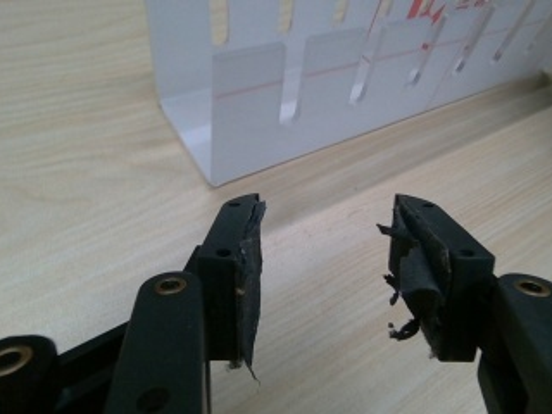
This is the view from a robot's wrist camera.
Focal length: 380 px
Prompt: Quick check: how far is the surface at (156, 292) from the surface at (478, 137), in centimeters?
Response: About 23 centimeters

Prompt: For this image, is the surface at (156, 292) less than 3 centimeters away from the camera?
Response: No

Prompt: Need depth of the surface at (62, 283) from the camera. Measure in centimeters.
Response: About 14 centimeters

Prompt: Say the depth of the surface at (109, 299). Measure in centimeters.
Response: About 14 centimeters

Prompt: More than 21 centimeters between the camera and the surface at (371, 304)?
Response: No

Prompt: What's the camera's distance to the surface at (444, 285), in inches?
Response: About 3 inches

